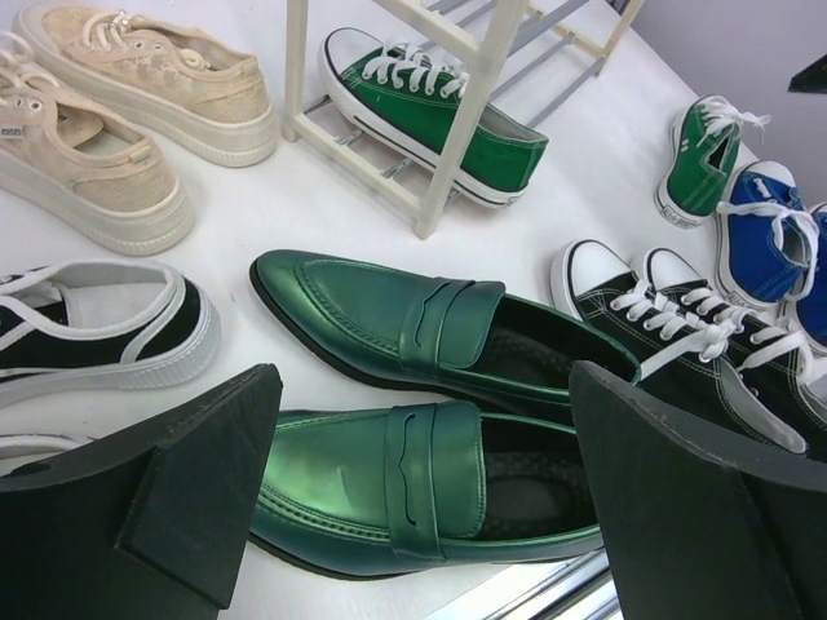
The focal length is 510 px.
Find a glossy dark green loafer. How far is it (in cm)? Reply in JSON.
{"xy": [377, 494], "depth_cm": 30.0}
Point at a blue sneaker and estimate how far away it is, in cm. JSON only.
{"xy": [768, 233], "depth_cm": 52.9}
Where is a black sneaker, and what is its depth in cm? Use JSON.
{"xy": [688, 371], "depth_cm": 41.0}
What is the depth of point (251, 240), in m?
0.444
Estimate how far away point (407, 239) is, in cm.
48.6
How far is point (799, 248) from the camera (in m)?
0.522
